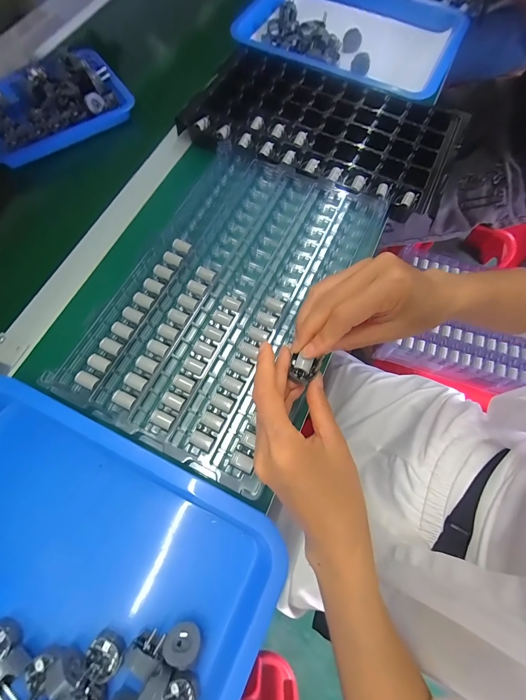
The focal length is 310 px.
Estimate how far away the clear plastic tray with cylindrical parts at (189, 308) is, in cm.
33.9
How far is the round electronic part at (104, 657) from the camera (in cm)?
24.0
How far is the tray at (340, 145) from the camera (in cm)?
41.9
